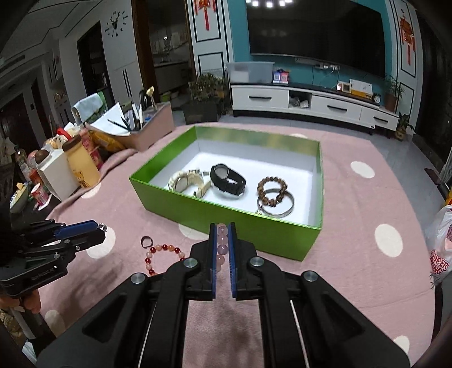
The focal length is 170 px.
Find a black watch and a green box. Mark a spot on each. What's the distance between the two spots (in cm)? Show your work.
Black watch: pixel (223, 179), depth ≈ 28.1 cm
Green box: pixel (280, 237), depth ≈ 17.8 cm
Offset across the image ≈ 9.0 cm
Depth offset = 28.1 − 17.8 = 10.3 cm
Distance = √(offset across the image² + depth offset²) = √(9.0² + 10.3²) = 13.7 cm
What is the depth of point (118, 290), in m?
0.05
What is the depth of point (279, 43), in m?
1.35
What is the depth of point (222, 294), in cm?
17.6
